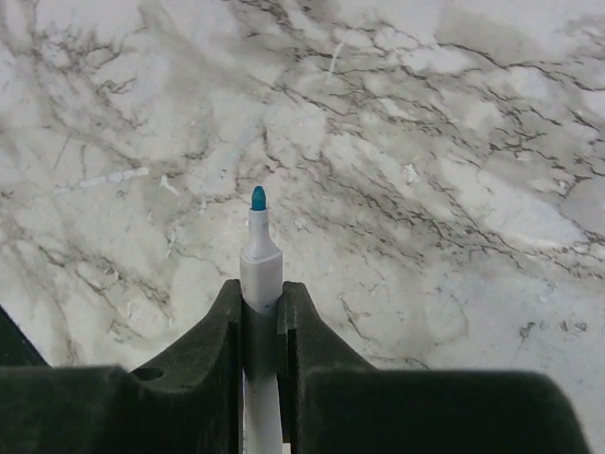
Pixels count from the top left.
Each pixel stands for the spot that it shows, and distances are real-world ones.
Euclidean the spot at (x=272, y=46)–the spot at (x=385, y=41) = 2.7 inches
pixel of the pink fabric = Not in this picture
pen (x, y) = (x=260, y=262)
